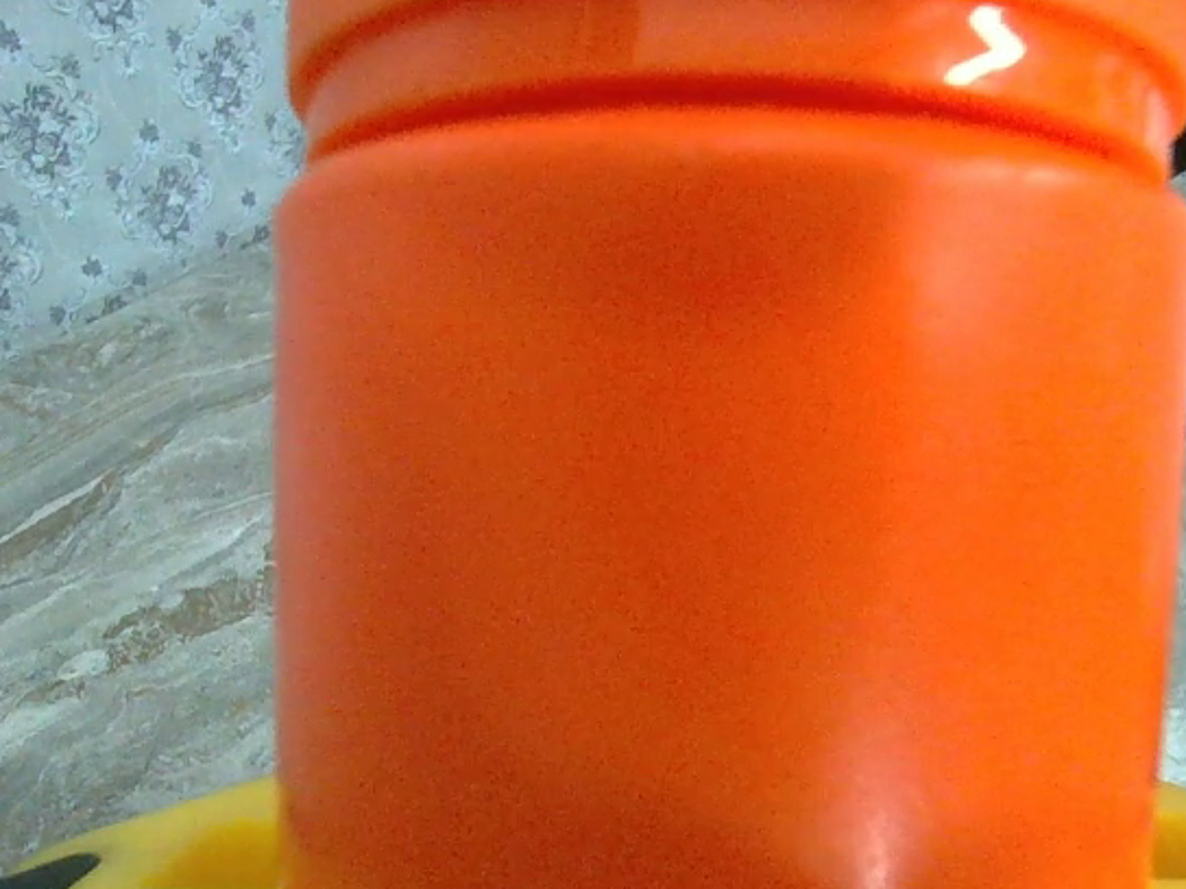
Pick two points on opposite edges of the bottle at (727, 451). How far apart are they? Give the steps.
True size ≈ 5.6 cm
Endpoints: (277, 451), (1184, 451)
Size in the image = 1184 - 277 = 907 px
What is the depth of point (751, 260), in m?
0.041
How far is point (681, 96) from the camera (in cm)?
4.3
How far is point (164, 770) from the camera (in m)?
0.320
